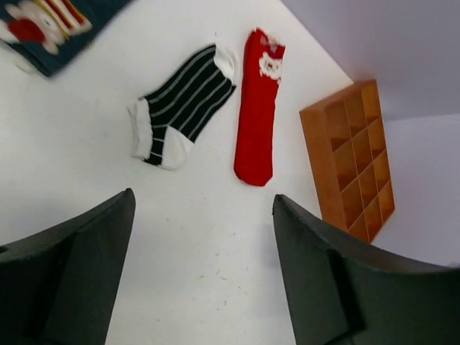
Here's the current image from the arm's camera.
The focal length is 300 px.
[request] What is the remaining forward travel for the fingers to reach the navy fabric sock at [48, 19]?
[reply] 7.9 inches
[request] How far must you still advance to be level with the black-and-white striped sock at [168, 118]?
[reply] 7.7 inches
[request] Figure out whether the navy fabric sock at [48, 19] lies left or right of the hand.
[reply] left
[request] Left/right offset of the black-and-white striped sock at [168, 118] with respect to the end effector?
[reply] left by 2.2 inches
